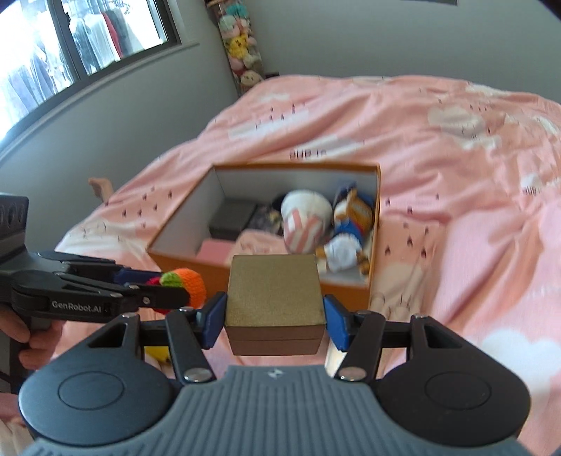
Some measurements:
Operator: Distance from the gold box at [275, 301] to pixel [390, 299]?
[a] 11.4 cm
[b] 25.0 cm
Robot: b
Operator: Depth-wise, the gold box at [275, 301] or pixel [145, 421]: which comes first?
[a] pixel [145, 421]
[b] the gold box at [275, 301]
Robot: a
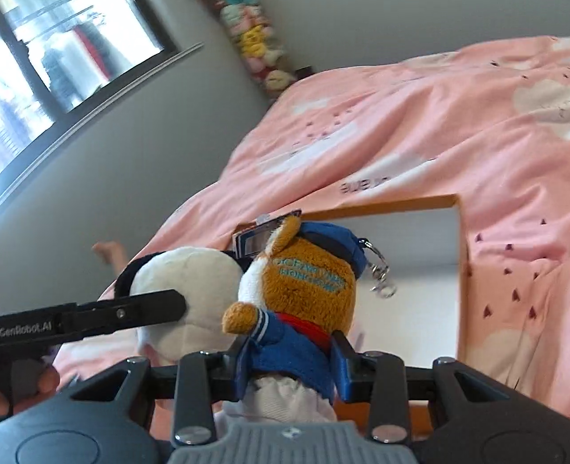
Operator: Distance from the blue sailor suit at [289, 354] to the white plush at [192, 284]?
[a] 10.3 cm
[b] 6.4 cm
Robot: a
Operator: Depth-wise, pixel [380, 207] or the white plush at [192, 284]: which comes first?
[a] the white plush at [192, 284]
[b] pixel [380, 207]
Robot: a
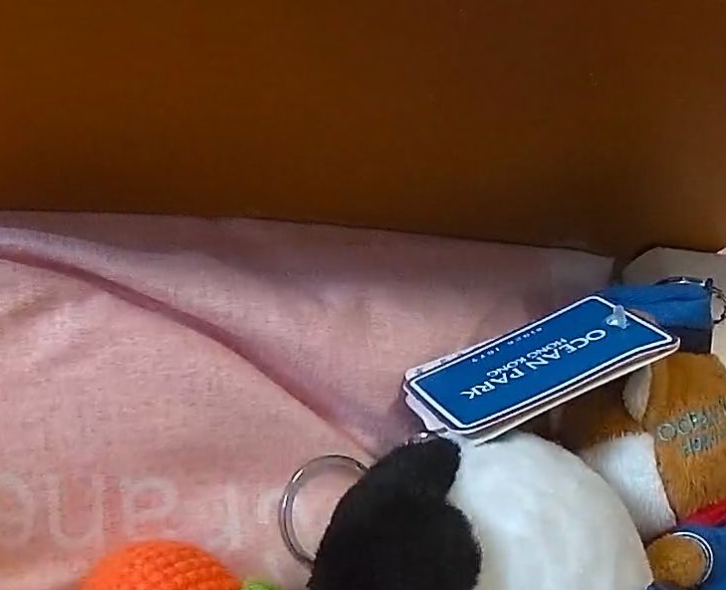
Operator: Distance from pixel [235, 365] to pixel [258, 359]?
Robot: 0.8 cm
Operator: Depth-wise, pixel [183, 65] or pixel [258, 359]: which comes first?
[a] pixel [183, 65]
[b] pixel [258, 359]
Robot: a
